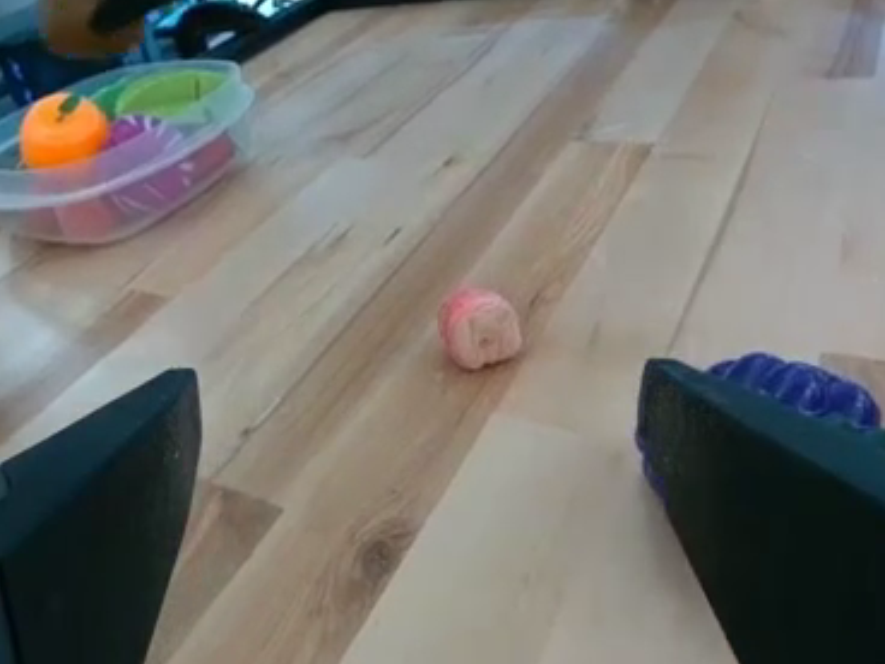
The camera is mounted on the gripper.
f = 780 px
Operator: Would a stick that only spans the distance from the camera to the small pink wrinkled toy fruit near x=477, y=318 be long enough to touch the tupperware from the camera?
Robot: No
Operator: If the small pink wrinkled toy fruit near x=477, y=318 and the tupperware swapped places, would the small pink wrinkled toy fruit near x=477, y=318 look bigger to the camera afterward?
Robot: No
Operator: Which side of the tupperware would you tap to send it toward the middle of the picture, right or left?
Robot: Left
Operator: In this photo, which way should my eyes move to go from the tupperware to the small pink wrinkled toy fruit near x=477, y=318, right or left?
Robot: Right
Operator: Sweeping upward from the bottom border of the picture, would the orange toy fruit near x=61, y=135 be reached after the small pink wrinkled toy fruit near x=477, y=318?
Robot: Yes
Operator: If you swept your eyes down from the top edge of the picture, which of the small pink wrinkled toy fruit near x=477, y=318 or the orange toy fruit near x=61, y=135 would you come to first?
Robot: The orange toy fruit
